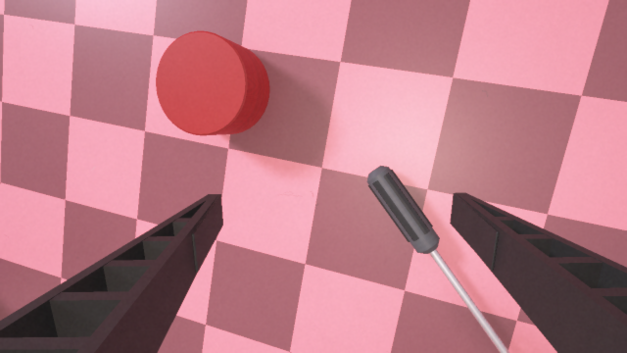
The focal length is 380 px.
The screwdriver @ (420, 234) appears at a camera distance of eight inches.
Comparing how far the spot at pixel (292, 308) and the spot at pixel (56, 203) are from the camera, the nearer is the spot at pixel (292, 308).
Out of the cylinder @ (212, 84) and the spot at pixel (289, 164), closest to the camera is the cylinder @ (212, 84).
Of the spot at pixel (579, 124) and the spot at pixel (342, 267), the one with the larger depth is the spot at pixel (342, 267).
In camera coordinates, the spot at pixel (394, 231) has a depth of eight inches.
